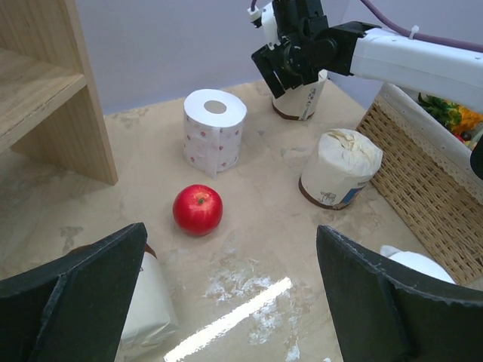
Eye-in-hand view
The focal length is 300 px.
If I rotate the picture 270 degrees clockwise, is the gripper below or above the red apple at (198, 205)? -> Above.
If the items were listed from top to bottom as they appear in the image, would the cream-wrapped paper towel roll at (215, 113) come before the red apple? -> Yes.
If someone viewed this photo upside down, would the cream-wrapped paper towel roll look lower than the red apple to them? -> Yes.
